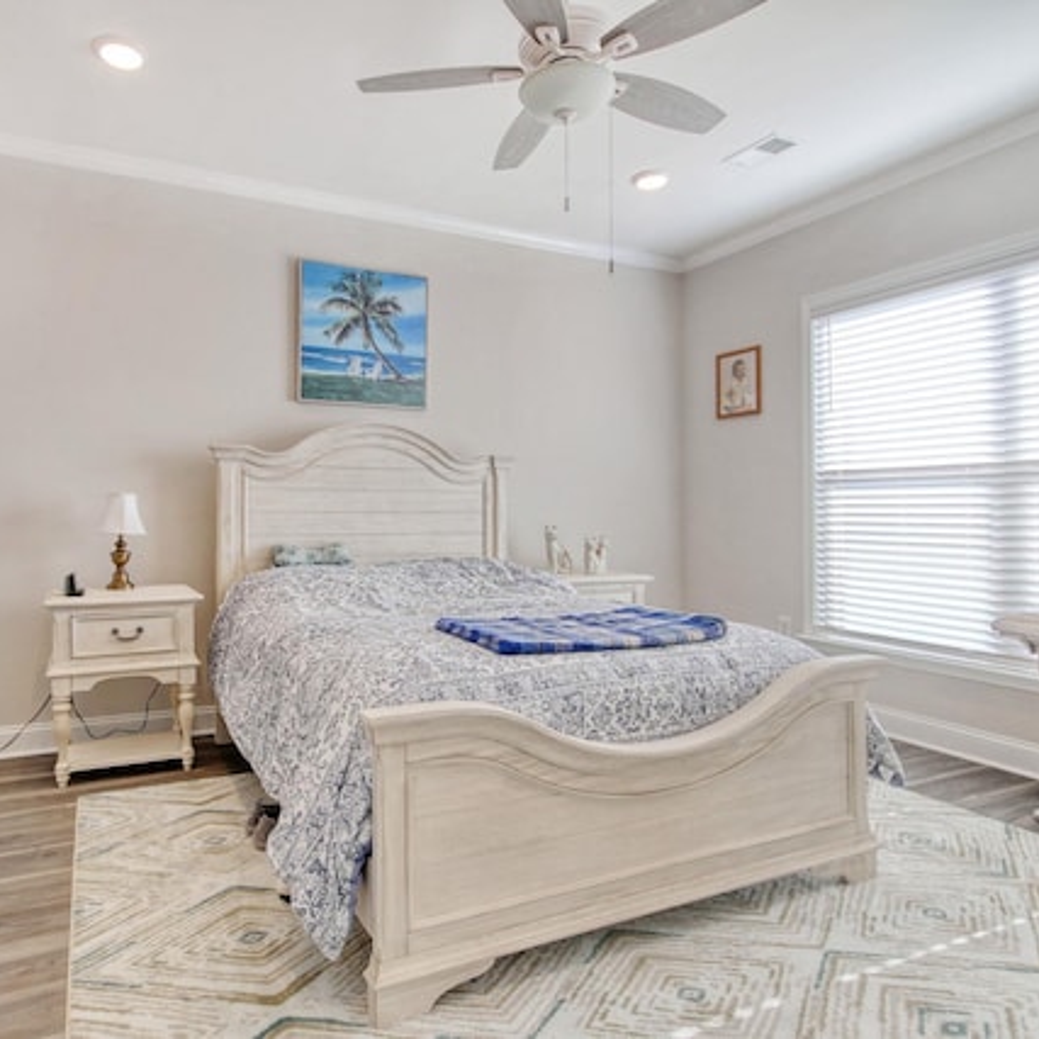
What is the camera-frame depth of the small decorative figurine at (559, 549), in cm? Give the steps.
Opposite edges: (553, 525), (562, 574)
Physical size parallel to the image plane: about 28.4 cm
Size in pixels = sqrt((562 - 553)^2 + (574 - 525)^2) = 50 px
Focal length: about 730 px
Depth = focal length * physical size / size in pixels = 730 * 28.4 / 50 = 414.6 cm
